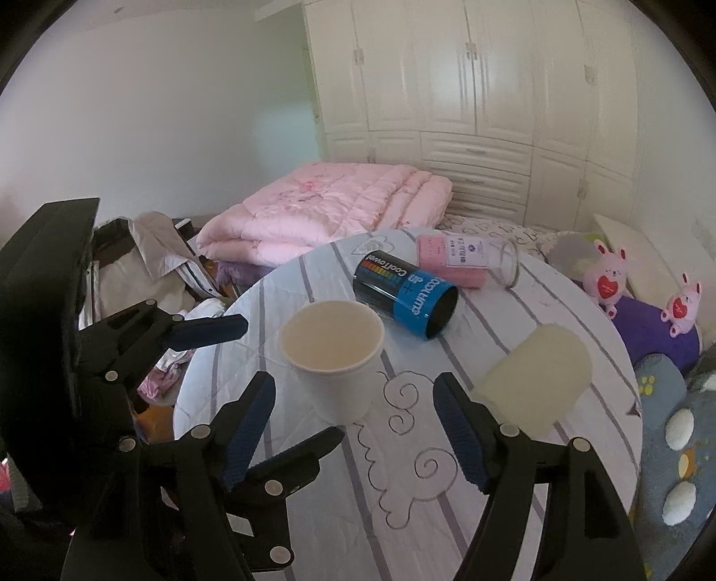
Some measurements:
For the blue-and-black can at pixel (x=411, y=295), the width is 0.059 metres.
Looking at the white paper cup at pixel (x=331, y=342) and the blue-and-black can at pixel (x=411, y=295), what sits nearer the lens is the white paper cup.
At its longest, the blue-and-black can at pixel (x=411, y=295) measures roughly 0.118 metres.
